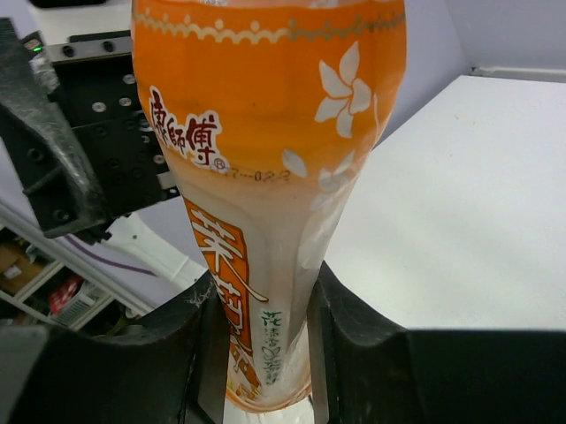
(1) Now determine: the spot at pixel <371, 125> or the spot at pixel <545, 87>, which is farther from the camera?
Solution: Between the spot at pixel <371, 125> and the spot at pixel <545, 87>, the one lying at greater depth is the spot at pixel <545, 87>.
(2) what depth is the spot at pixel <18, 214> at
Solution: By my estimate, the spot at pixel <18, 214> is 60.3 centimeters from the camera.
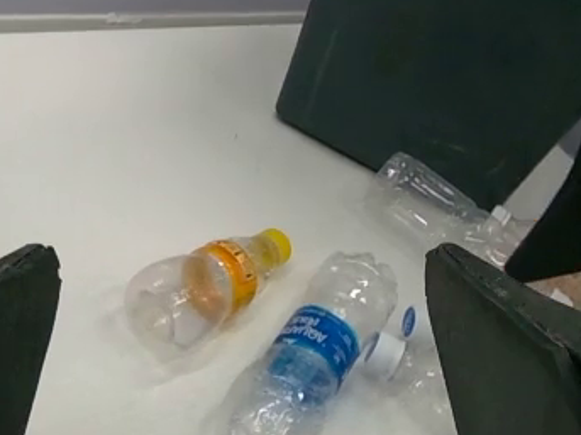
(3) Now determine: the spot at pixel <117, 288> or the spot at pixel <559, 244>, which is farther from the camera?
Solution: Between the spot at pixel <117, 288> and the spot at pixel <559, 244>, the one lying at greater depth is the spot at pixel <117, 288>.
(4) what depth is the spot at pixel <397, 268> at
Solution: By my estimate, the spot at pixel <397, 268> is 62.5 centimeters from the camera.
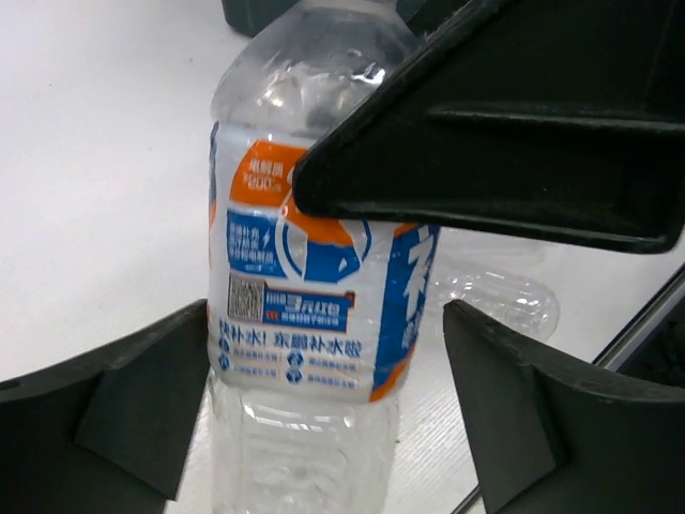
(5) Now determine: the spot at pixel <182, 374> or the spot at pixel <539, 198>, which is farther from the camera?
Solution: Between the spot at pixel <182, 374> and the spot at pixel <539, 198>, the one lying at greater depth is the spot at pixel <182, 374>.
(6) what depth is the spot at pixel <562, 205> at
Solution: By my estimate, the spot at pixel <562, 205> is 9.4 centimeters from the camera.
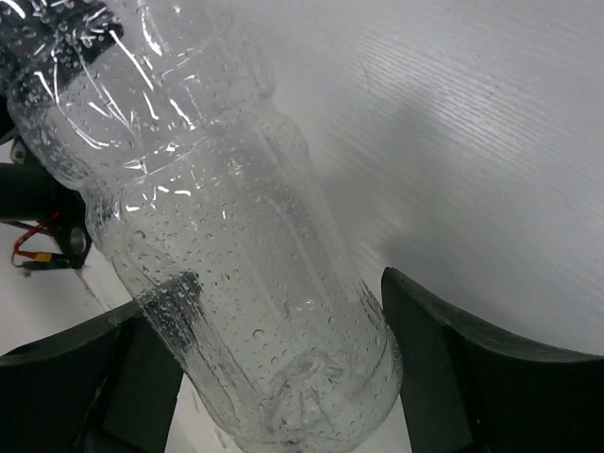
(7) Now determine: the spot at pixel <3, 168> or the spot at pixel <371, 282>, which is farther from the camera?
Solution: Between the spot at pixel <3, 168> and the spot at pixel <371, 282>, the one lying at greater depth is the spot at pixel <3, 168>.
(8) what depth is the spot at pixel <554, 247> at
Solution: By my estimate, the spot at pixel <554, 247> is 17.1 centimeters from the camera.
